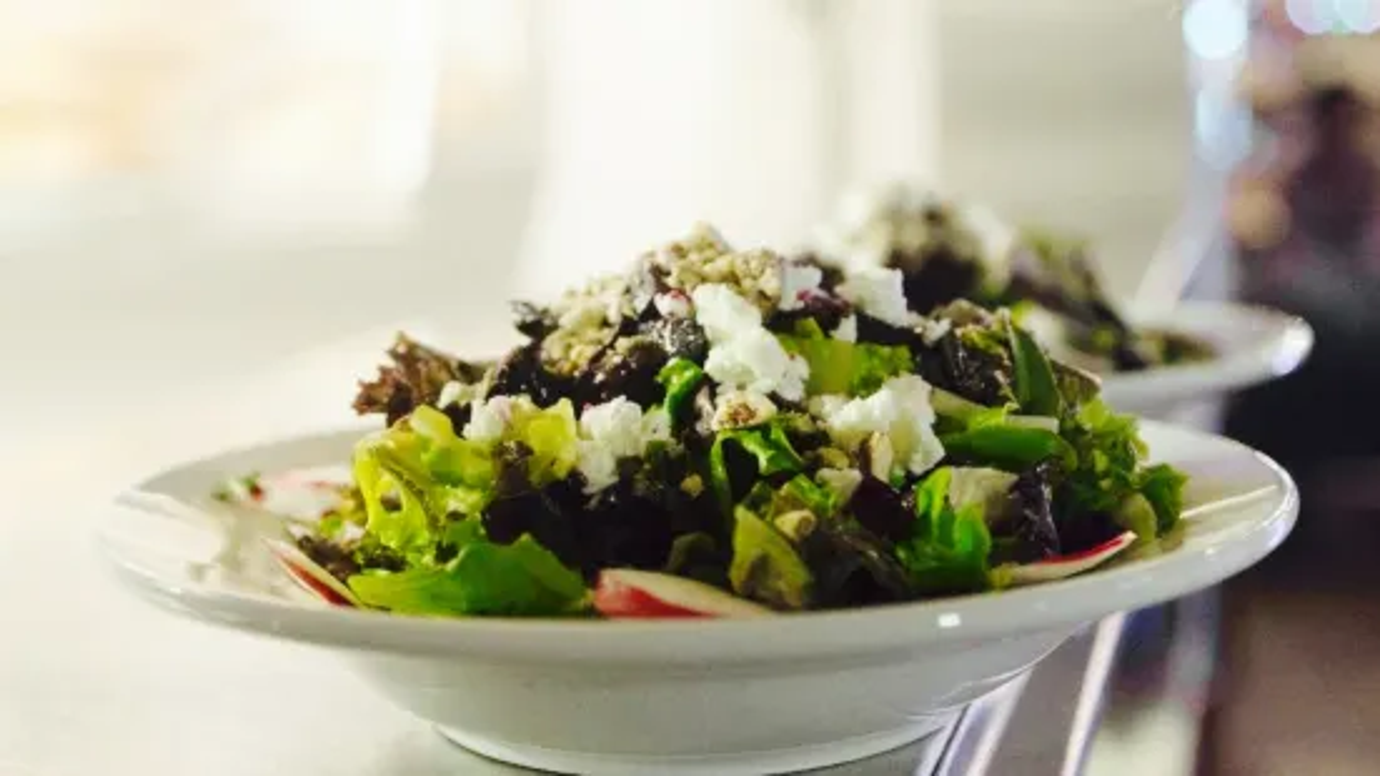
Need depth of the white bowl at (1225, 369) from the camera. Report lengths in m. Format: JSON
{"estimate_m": 0.796}

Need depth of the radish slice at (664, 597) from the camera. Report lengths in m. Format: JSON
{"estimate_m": 0.521}

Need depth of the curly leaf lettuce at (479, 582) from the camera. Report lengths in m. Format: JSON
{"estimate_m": 0.532}

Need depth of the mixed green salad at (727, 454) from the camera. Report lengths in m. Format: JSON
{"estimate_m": 0.569}

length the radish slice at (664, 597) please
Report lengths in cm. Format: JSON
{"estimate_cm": 3.6}

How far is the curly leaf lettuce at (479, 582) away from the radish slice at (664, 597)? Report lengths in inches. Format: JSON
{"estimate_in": 1.6}

